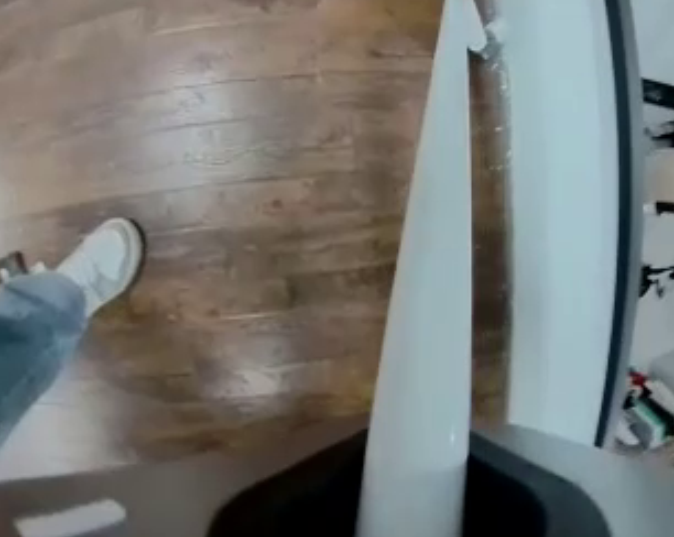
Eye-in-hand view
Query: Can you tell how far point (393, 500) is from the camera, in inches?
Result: 3.0 in
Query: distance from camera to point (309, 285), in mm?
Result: 598 mm
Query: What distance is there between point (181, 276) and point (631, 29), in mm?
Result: 820 mm
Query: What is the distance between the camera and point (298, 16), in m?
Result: 0.484 m
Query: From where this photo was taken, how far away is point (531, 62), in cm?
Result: 44.6 cm
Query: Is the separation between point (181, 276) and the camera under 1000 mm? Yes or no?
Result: yes
